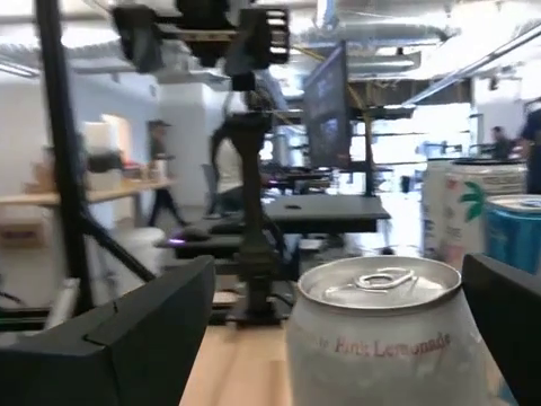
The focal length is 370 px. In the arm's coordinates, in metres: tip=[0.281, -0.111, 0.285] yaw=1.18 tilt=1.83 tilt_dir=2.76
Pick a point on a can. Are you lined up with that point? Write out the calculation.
Can: at (384, 327)
Where the gripper would land, going straight down: (341, 317)
Error right in the image ~ 0.012 m
Error up in the image ~ -0.003 m
Image right, in the arm's axes = (cos(yaw), sin(yaw)) = (cos(1.18), sin(1.18)) = (0.381, 0.925)
Image up, in the arm's axes = (-sin(yaw), cos(yaw)) = (-0.925, 0.381)
Move = error right * image right + error up * image up = 0.012 * (0.381, 0.925) + (-0.003) * (-0.925, 0.381) = (0.007, 0.010) m
Goal = tip + move = (0.281, -0.111) + (0.007, 0.010) = (0.288, -0.101) m
Length of the move = sqrt(0.007**2 + 0.010**2) = 0.012 m
Lined up (within 0.02 m)? 0.012 < 0.02, so yes
